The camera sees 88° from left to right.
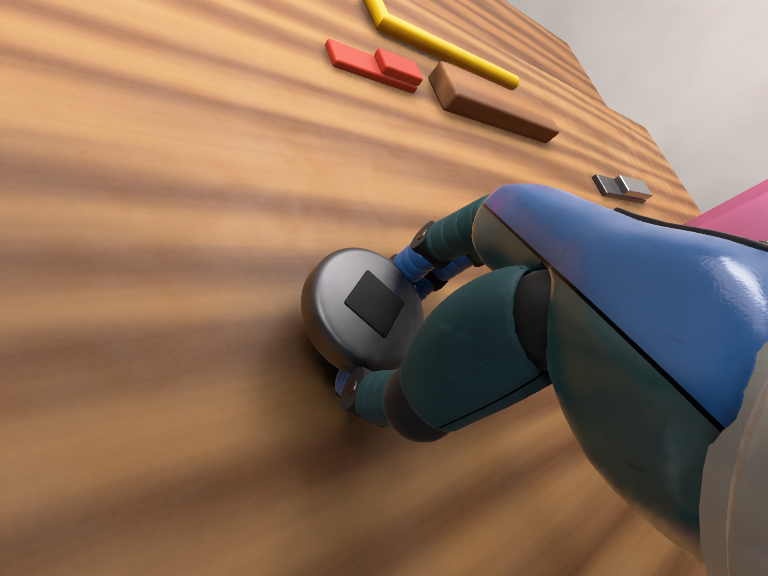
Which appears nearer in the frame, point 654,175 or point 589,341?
point 589,341

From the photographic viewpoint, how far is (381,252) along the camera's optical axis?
0.742ft

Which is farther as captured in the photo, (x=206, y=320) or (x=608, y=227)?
(x=206, y=320)

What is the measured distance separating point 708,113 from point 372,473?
1.444m

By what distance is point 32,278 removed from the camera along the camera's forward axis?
0.128m

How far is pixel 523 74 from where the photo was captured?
0.533m

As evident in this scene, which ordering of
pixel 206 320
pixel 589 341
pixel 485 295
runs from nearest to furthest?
pixel 589 341 < pixel 485 295 < pixel 206 320

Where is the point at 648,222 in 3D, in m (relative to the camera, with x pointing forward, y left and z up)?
(0.084, -0.056, 0.014)

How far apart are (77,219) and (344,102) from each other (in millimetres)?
182

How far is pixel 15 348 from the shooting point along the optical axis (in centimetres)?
11.9

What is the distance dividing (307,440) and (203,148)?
14.1cm

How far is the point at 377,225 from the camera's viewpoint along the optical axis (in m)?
0.234

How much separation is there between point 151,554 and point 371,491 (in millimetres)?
77

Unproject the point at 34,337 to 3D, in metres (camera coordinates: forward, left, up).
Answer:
(0.122, 0.107, -0.015)

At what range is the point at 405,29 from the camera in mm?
348

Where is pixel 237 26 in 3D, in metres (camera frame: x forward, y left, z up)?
(0.241, 0.089, 0.158)

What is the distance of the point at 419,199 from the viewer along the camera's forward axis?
0.270m

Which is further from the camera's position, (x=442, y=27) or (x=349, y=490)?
(x=442, y=27)

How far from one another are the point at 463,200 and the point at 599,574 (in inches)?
9.56

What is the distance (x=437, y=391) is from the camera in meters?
0.096

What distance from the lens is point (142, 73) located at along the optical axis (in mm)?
187

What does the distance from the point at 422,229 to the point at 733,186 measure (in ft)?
4.389

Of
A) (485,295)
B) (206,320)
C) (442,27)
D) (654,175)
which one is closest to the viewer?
(485,295)
